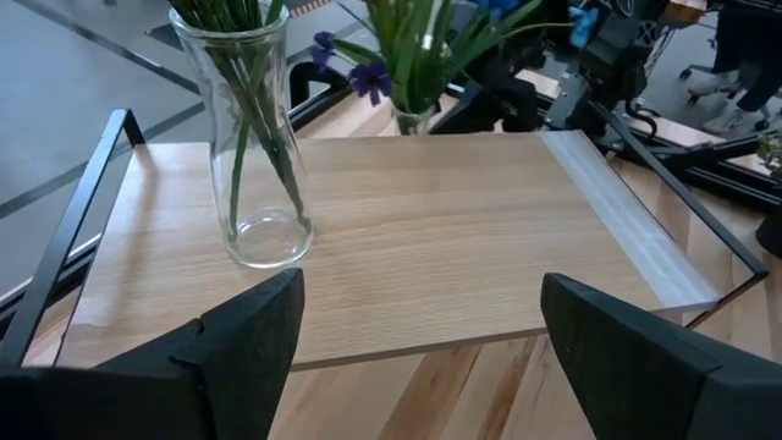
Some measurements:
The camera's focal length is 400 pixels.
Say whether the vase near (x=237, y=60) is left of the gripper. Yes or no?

yes

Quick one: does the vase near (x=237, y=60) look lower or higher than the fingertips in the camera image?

higher

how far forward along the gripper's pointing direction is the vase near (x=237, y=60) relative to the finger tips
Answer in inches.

3.1

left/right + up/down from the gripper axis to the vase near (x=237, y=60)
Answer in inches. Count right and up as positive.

-2.9, 2.5

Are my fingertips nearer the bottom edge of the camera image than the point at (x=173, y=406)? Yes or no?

no

